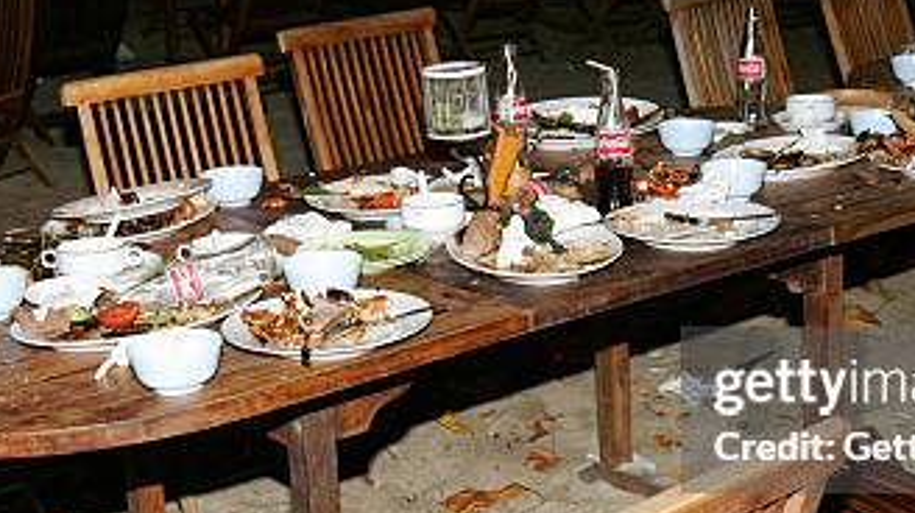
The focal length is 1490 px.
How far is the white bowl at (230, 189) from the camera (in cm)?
288.3
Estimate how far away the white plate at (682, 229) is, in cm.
258.2
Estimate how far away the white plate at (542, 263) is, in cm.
243.2
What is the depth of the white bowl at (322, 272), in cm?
226.0
